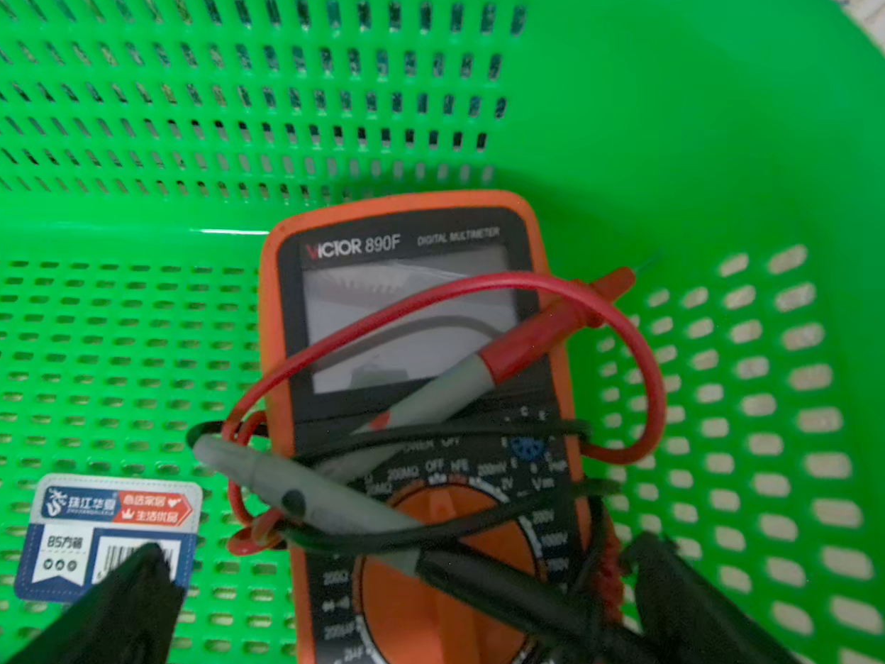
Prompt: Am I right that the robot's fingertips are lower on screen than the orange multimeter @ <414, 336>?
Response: Yes.

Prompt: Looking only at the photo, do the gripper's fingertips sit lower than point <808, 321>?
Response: Yes.

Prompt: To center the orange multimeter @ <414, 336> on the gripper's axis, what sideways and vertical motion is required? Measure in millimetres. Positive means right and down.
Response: 3, -25

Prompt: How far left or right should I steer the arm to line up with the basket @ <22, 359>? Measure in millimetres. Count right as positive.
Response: -139

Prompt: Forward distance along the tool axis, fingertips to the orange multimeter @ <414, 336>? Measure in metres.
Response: 0.045

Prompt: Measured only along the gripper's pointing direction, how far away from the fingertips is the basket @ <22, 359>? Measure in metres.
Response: 0.083

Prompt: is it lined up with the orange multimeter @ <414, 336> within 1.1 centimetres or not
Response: No.

